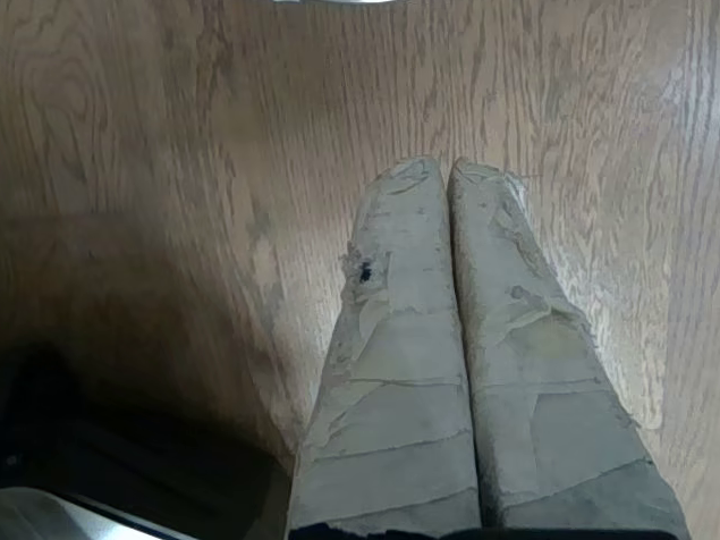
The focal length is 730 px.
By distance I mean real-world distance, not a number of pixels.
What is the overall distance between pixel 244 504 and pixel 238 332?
0.182 meters

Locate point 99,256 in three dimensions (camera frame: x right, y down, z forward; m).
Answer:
(-0.260, -0.013, 0.733)

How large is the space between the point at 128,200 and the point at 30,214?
0.100m

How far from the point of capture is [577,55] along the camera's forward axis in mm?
641

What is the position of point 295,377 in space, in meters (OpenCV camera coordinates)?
(-0.070, 0.114, 0.787)

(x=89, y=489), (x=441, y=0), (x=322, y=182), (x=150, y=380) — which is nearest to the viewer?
(x=89, y=489)

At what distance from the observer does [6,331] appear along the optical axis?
0.773 metres

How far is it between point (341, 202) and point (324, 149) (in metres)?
0.055

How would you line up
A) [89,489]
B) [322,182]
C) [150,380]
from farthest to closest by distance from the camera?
[150,380] → [322,182] → [89,489]

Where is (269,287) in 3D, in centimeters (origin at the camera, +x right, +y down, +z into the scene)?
(-9.2, 1.7, 74.3)

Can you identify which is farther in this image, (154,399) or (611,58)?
(154,399)

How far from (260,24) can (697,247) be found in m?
0.474

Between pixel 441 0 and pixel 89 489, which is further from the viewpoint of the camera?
pixel 441 0

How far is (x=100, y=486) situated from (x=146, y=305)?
9.23 inches

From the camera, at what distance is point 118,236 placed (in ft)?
2.372

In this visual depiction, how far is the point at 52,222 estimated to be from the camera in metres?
0.719

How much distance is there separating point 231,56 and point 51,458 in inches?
14.26

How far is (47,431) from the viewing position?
58.7 cm

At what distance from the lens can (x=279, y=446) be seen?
826mm

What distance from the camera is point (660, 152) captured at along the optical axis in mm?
677

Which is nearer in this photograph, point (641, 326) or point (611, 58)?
point (611, 58)

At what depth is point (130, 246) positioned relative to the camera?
72.7 cm

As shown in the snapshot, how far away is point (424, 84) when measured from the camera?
65.5 cm
